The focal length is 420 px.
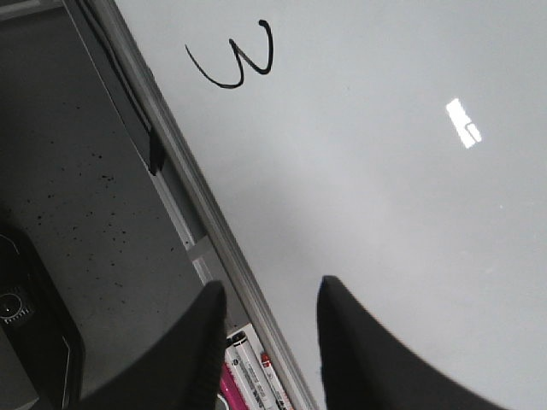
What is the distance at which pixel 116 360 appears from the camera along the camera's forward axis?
3.357 feet

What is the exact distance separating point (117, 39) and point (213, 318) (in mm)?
308

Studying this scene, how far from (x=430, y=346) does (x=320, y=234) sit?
0.317ft

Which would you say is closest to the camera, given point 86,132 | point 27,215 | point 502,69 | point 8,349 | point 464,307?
point 502,69

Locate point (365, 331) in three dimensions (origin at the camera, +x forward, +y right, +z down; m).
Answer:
(0.084, 0.018, 0.027)

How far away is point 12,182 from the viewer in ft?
3.438

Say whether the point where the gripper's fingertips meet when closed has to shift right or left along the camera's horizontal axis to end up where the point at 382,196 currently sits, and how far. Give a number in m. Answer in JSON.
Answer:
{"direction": "right", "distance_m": 0.064}

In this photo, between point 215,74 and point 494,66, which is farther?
point 215,74

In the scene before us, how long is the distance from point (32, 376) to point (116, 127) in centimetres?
63.1

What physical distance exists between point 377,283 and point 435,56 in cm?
14.0

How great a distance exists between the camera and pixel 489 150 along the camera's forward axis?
8.76 inches

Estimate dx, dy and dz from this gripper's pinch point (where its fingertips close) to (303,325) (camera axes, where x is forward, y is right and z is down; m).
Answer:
(0.191, 0.019, 0.063)

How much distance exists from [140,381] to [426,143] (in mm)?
209

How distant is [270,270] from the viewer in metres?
0.313

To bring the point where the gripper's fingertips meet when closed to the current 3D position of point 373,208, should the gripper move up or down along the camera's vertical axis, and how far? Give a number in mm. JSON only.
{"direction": "up", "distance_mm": 24}

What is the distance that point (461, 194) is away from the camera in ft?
0.769

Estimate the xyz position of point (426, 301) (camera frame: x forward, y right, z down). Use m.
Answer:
(0.258, 0.092, 0.065)

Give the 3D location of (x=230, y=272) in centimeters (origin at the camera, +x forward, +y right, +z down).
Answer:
(32.5, -3.6, 6.0)

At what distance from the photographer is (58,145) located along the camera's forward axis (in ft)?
3.601

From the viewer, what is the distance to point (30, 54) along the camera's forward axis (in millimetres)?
1123

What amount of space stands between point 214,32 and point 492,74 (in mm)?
180

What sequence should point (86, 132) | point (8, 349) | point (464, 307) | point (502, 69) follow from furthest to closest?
point (86, 132) > point (8, 349) > point (464, 307) > point (502, 69)

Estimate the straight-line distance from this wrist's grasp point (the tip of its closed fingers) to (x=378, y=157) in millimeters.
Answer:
159

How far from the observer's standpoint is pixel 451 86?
0.225 metres

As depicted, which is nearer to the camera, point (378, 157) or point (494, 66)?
point (494, 66)

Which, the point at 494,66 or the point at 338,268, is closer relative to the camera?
the point at 494,66

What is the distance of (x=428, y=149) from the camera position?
23.8 cm
